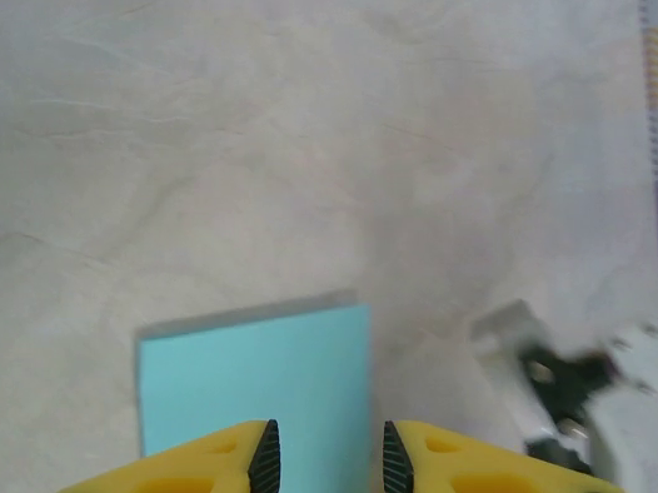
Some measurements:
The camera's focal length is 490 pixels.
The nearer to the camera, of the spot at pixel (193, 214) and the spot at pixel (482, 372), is the spot at pixel (193, 214).
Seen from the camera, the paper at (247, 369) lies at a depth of 0.17m.
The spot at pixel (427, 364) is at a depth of 0.24m.
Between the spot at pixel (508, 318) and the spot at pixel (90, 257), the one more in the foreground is the spot at pixel (90, 257).
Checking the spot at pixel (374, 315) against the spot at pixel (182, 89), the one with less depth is the spot at pixel (182, 89).
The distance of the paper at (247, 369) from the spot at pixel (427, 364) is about 0.10m.
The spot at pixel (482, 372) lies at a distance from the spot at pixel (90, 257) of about 0.22m.
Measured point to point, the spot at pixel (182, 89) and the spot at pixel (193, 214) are 0.04m apart.
